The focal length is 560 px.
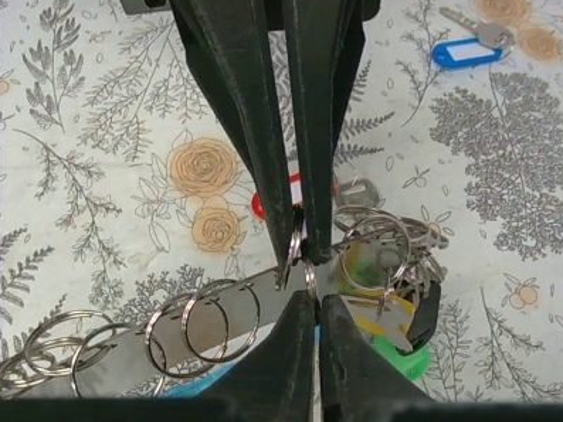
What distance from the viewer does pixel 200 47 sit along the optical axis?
0.164 metres

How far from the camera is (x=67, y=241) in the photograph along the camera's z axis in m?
0.302

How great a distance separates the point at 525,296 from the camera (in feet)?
0.925

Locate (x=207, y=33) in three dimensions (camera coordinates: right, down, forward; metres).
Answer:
(-0.015, -0.037, 0.118)

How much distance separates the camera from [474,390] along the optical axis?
26.1cm

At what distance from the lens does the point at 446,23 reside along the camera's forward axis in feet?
1.219

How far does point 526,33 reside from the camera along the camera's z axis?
367 millimetres

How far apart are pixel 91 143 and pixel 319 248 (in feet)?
0.770

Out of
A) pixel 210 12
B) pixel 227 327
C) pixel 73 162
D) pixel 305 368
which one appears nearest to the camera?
pixel 305 368

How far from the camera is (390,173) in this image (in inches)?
12.52

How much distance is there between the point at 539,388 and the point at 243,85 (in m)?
0.225

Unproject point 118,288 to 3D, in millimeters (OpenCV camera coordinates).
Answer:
(-83, 40, 289)

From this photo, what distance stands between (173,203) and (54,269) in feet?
0.230

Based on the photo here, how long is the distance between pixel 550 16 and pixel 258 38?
1.095ft

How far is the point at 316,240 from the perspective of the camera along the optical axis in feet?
0.432

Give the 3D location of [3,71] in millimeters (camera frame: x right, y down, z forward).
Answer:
(-170, -85, 355)

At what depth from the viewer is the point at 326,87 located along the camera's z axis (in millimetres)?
122

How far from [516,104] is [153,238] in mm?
233

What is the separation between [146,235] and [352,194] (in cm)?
11.4

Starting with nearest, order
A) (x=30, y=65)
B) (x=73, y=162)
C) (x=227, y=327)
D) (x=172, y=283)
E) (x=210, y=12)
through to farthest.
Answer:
(x=210, y=12), (x=227, y=327), (x=172, y=283), (x=73, y=162), (x=30, y=65)

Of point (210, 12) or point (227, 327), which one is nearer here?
point (210, 12)

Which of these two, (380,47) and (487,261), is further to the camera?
(380,47)

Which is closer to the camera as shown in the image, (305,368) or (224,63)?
(305,368)
